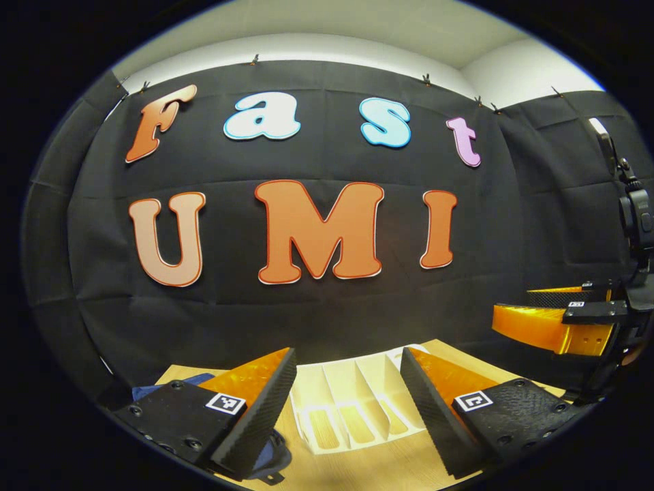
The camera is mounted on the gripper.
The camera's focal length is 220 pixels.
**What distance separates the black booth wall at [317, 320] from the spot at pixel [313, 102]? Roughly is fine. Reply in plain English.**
Straight line: 0.84 m.

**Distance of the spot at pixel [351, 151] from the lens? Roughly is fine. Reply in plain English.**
About 0.63 m from the camera.

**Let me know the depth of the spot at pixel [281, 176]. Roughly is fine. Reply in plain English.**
Its depth is about 0.60 m.

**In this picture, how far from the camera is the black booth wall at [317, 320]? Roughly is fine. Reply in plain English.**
Close to 0.68 m.

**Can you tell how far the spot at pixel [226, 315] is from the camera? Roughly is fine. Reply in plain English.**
Roughly 0.62 m from the viewpoint.

